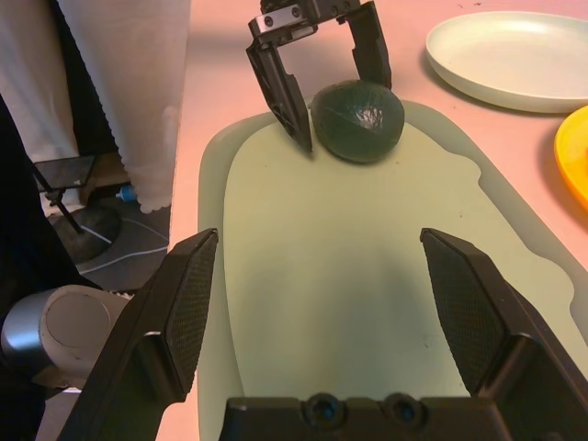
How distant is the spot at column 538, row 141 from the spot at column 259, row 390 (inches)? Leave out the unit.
12.0
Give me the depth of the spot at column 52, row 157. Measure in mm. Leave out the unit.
1072
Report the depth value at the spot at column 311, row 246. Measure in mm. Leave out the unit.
239
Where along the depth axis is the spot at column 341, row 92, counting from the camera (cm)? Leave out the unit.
28.0
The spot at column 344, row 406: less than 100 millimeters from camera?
yes
